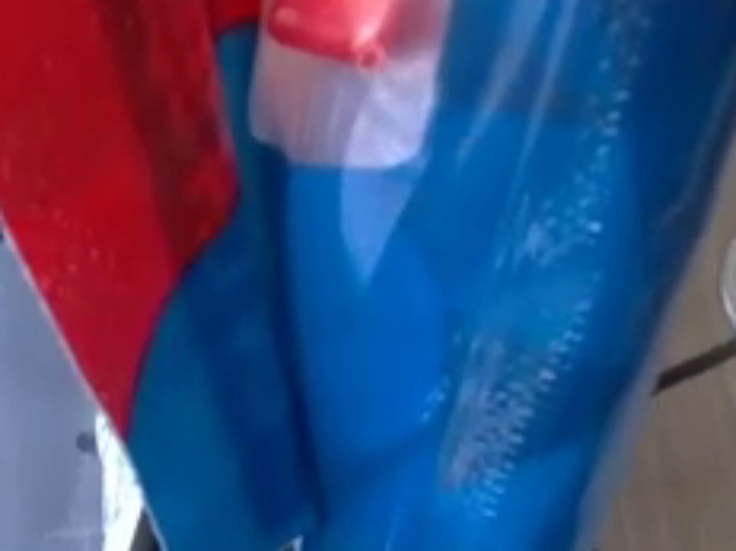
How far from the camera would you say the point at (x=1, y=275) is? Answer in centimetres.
18.3
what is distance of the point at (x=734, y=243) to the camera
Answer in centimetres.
37.3
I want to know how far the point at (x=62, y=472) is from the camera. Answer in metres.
0.174
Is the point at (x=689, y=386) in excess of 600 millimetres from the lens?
nope
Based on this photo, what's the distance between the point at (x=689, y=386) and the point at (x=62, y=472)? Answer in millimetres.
223
